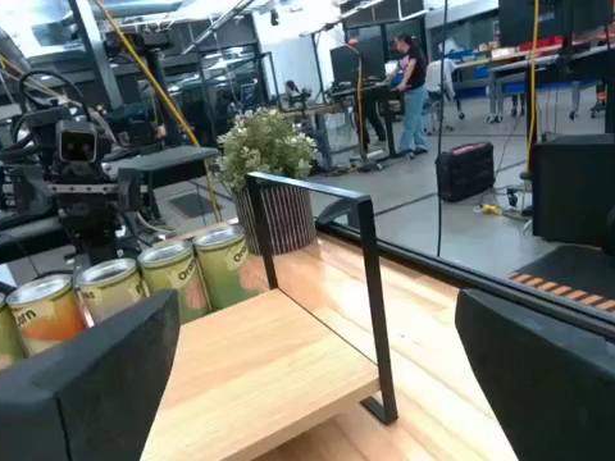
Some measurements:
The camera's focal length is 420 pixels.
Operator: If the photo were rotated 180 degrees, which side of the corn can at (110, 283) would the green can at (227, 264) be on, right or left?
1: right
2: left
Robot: 2
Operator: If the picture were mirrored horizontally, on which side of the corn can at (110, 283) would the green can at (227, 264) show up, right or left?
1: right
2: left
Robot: 2
